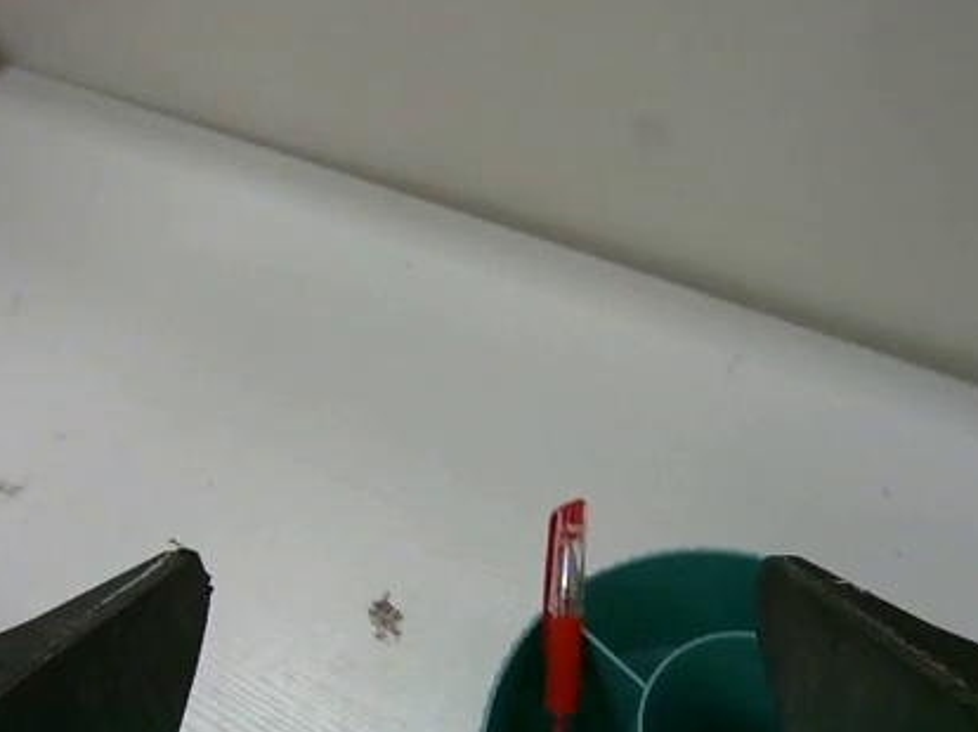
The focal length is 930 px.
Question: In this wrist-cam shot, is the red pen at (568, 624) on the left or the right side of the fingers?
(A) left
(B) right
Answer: (B)

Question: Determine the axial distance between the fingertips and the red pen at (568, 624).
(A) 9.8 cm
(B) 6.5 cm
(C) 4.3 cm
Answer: (B)

